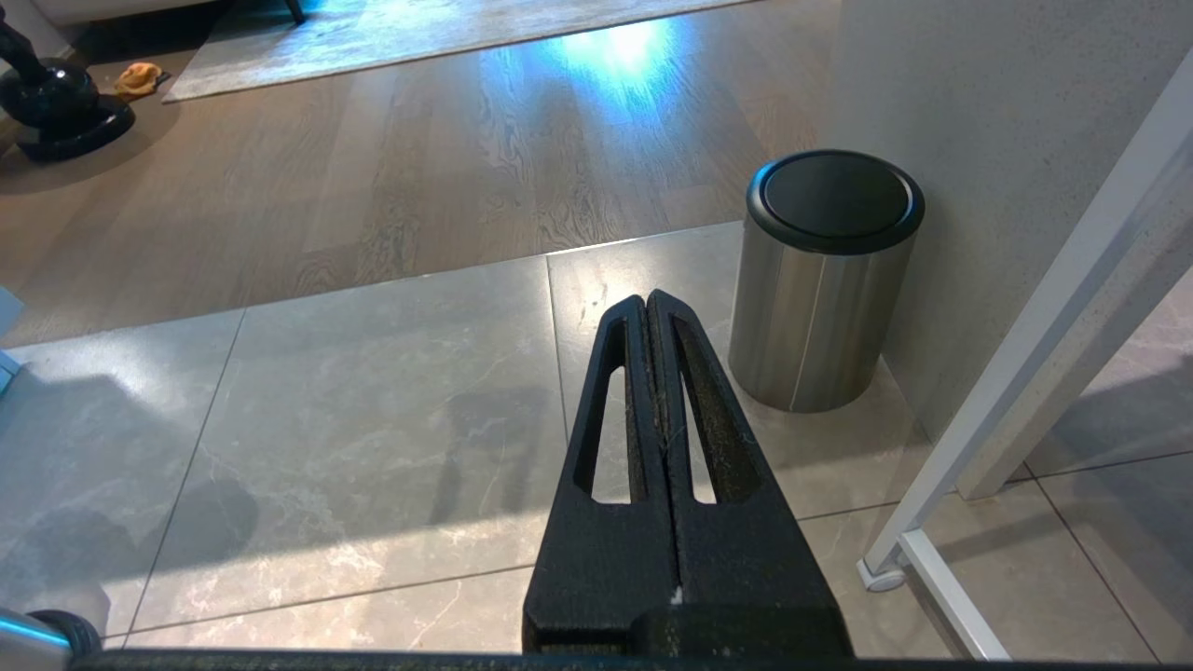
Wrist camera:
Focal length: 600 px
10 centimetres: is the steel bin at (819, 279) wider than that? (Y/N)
Y
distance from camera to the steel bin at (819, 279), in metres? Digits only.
0.696
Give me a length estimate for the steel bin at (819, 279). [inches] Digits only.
14.3
